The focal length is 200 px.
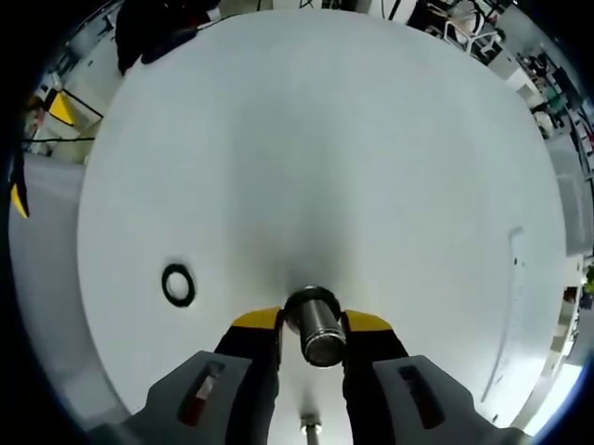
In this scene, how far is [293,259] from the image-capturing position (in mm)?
134

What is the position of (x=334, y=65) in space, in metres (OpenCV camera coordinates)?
(0.034, -0.176, 0.160)

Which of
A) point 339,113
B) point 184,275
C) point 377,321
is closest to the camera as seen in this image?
point 377,321

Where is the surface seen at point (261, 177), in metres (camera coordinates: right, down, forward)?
(-0.031, -0.036, 0.140)

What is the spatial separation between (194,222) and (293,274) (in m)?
0.084

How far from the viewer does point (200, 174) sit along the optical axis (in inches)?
5.45

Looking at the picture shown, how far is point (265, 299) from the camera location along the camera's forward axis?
12.9 cm

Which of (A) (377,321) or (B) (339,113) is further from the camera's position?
(B) (339,113)

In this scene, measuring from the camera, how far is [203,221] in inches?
5.29

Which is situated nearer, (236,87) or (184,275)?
(184,275)

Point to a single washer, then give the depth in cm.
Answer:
(177, 286), 12.7 cm

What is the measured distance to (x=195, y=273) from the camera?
0.129m

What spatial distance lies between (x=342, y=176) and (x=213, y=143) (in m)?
0.108

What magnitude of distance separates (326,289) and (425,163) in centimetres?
14.0

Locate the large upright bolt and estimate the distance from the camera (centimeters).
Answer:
(316,324), 8.0 centimeters

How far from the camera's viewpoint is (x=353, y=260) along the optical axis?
13.5cm

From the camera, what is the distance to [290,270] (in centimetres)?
13.3

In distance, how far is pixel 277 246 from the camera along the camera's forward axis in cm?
13.4

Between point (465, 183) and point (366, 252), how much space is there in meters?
0.138
